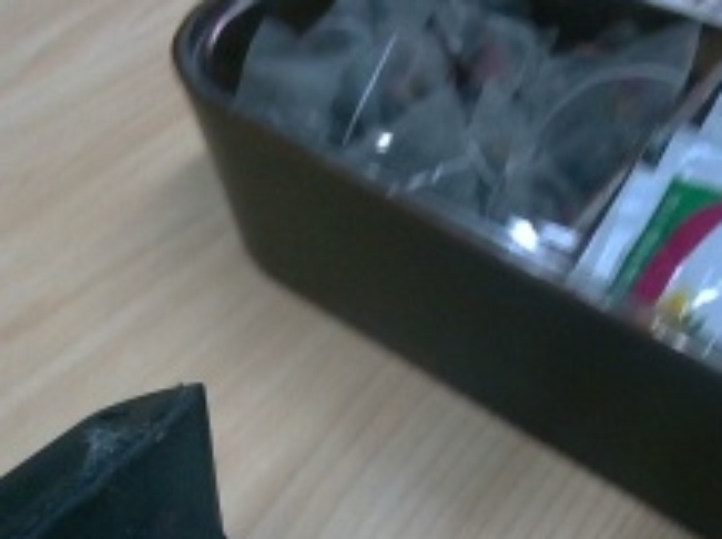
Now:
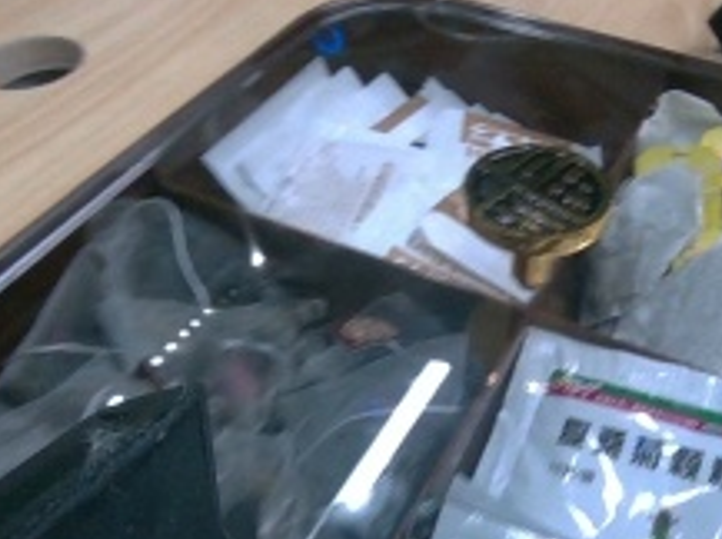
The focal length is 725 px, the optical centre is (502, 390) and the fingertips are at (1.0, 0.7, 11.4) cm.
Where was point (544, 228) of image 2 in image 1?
out of view
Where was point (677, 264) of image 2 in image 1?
out of view
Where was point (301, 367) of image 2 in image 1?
[543, 65]
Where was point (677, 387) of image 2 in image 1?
out of view
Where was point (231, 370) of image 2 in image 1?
[493, 47]
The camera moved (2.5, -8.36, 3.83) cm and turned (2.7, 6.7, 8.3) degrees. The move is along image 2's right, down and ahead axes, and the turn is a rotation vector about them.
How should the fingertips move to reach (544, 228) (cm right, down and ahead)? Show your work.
Match in image 1: out of view, so can't triangulate
Estimated depth: about 15.0 cm
Right of the camera = (x - centre x) * depth / focal length = (544 - 502) * 15.0 / 725 = 0.9 cm
Down from the camera = (y - centre y) * depth / focal length = (228 - 390) * 15.0 / 725 = -3.4 cm
From the fingertips = (right, down, depth) - fingertips = (0.9, -3.4, 15.0) - (1.0, 0.7, 11.4) = (-0.1, -4.1, 3.6) cm
Would the fingertips close on that exact spot? no
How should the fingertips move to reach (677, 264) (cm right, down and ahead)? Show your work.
Match in image 1: out of view, so can't triangulate
Estimated depth: about 21.6 cm
Right of the camera = (x - centre x) * depth / focal length = (677 - 502) * 21.6 / 725 = 5.2 cm
Down from the camera = (y - centre y) * depth / focal length = (264 - 390) * 21.6 / 725 = -3.8 cm
From the fingertips = (right, down, depth) - fingertips = (5.2, -3.8, 21.6) - (1.0, 0.7, 11.4) = (4.2, -4.5, 10.2) cm
Would the fingertips close on that exact spot? no
